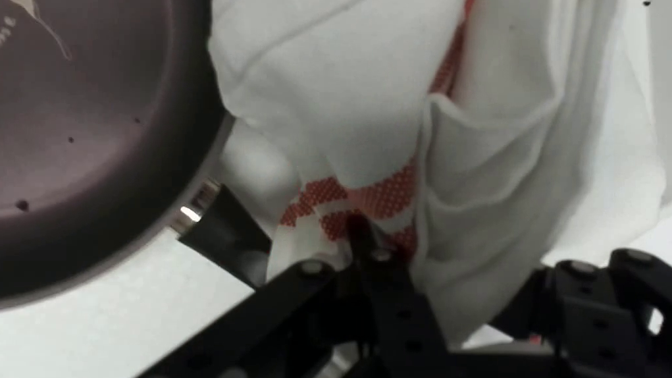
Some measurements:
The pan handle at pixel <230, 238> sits 283 millimetres from the camera.
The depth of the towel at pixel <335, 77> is 127 millimetres.
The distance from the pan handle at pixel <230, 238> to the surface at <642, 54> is 348 millimetres.
